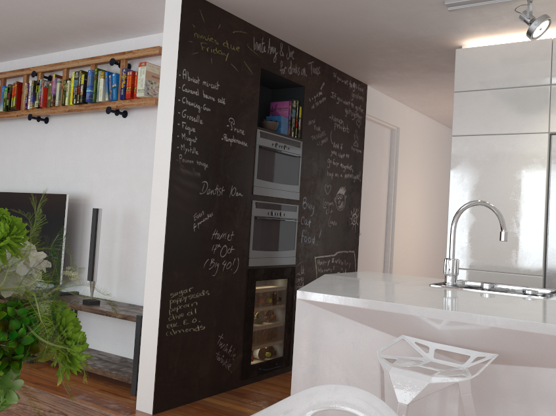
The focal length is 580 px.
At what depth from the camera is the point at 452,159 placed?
401cm

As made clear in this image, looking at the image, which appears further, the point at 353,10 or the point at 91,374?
the point at 91,374

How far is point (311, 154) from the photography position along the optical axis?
4.71m

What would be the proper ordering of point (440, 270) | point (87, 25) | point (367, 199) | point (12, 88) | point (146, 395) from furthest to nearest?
point (440, 270) → point (367, 199) → point (12, 88) → point (87, 25) → point (146, 395)

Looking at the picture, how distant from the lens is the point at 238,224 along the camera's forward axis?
3974 mm

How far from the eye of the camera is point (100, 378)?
410 cm

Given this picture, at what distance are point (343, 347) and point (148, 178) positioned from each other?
2.47m

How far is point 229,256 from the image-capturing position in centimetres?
390

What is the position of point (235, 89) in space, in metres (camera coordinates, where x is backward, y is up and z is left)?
(-3.89, 0.79, 0.28)

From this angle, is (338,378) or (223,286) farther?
(223,286)

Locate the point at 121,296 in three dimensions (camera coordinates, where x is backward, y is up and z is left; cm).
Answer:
(-441, -66, 116)

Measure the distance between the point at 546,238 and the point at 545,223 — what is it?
11 cm

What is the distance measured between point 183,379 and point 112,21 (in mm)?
2513

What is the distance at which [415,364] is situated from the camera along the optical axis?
194 centimetres

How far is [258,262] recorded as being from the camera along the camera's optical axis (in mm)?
4156

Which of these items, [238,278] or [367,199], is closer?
[238,278]

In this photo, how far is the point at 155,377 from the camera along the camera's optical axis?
3.41 metres

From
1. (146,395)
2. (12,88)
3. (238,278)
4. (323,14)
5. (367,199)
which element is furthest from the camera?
(367,199)

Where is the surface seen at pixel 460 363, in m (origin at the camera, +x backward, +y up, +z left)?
(-2.12, -0.57, -0.67)

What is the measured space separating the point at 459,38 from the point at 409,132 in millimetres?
2402

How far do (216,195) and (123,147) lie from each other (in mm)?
1145

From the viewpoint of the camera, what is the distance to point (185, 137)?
11.6ft

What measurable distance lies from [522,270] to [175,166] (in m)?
2.28
